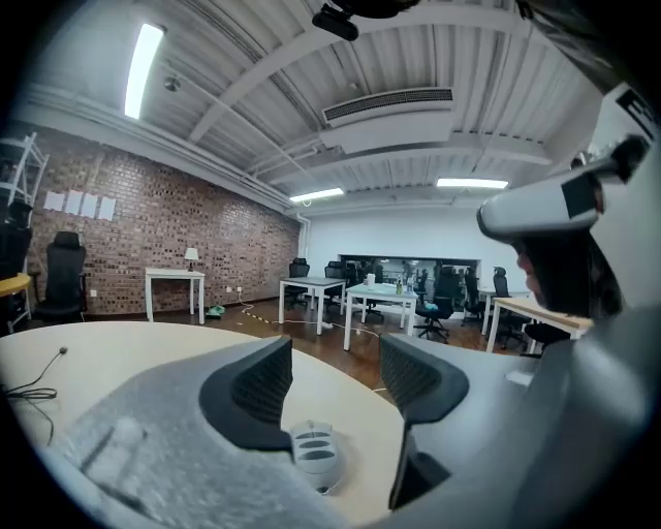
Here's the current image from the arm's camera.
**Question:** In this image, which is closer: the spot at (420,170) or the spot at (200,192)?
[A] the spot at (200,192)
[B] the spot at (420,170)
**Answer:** A

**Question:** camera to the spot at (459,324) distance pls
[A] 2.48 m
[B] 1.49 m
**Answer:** A

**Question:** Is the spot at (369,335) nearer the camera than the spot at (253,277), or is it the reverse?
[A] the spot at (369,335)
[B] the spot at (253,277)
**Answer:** A

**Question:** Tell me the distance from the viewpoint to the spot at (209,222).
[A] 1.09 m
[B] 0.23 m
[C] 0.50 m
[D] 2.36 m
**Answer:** D

